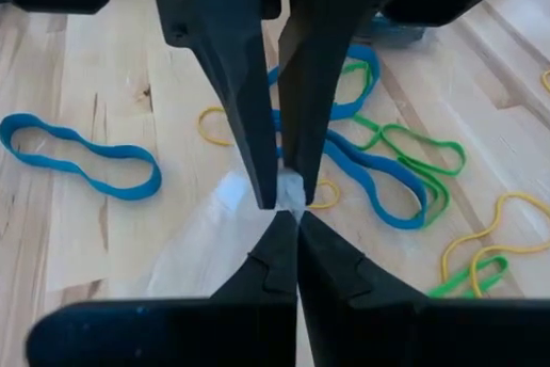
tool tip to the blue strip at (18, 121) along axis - 21.3 cm.
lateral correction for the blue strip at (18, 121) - Left.
